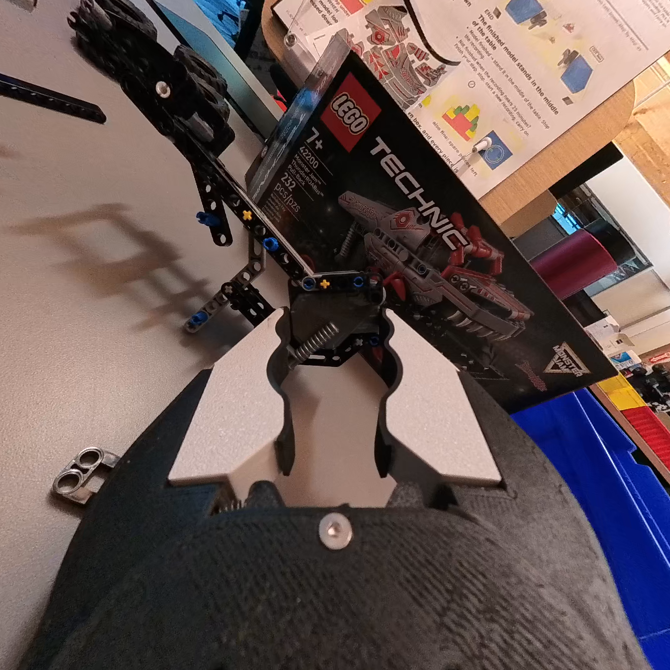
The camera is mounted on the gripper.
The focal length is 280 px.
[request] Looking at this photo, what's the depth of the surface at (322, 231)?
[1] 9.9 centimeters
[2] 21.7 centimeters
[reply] 2
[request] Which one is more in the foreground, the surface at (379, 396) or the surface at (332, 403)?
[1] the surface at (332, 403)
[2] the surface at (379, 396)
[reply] 1
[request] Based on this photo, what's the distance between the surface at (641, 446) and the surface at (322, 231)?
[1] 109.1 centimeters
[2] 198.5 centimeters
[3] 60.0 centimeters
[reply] 2
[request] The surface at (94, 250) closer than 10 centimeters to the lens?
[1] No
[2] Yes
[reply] 1
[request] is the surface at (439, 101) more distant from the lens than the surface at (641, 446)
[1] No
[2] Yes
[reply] 1
